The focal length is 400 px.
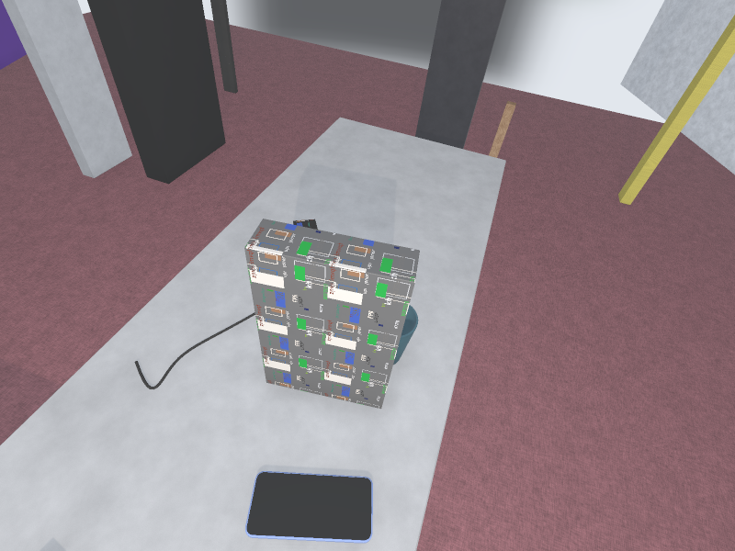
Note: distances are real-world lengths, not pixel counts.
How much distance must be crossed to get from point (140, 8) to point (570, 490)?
2.75 meters

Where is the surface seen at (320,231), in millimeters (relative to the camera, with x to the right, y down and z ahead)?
(-55, -51, 465)

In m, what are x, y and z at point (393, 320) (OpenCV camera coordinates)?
(0.031, 0.054, 0.473)

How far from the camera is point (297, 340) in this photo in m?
0.54

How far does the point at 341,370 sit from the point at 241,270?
355 millimetres

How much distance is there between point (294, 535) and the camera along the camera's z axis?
0.49 m

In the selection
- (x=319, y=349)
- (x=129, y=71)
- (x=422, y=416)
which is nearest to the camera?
(x=319, y=349)

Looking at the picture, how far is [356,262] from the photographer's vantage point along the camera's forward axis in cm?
43.5

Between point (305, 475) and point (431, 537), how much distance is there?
958mm

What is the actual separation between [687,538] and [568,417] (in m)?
0.49

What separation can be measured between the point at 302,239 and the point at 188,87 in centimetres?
237.7

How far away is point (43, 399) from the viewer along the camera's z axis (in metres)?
1.45

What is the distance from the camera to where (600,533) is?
1322 mm

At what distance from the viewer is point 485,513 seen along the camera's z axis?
132.9 centimetres

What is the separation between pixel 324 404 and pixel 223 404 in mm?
154

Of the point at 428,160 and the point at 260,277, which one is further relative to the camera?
the point at 428,160

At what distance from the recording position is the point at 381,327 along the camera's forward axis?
486 mm

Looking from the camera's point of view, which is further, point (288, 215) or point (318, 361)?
point (288, 215)

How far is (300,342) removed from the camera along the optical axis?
0.54 metres

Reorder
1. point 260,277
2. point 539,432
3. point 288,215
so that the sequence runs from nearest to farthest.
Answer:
point 260,277 < point 288,215 < point 539,432

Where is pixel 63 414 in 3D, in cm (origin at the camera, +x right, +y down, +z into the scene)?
(-43.9, 20.1, 57.7)

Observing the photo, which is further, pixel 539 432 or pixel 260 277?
pixel 539 432

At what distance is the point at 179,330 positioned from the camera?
69.6cm
